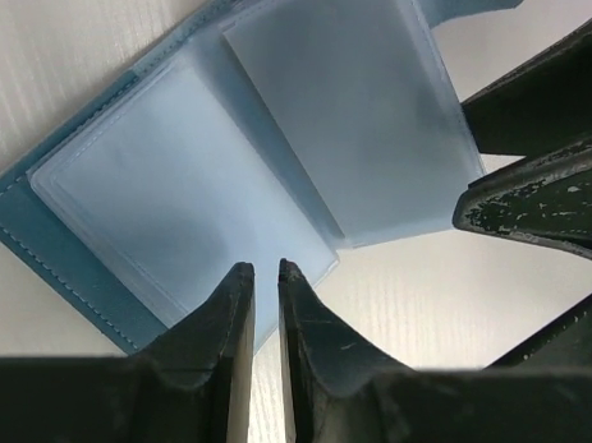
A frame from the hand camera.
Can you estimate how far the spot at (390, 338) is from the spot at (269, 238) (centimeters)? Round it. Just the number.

10

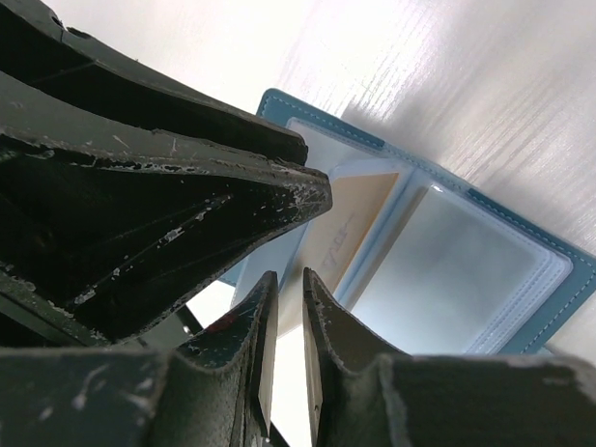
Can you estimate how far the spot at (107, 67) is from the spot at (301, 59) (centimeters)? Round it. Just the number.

12

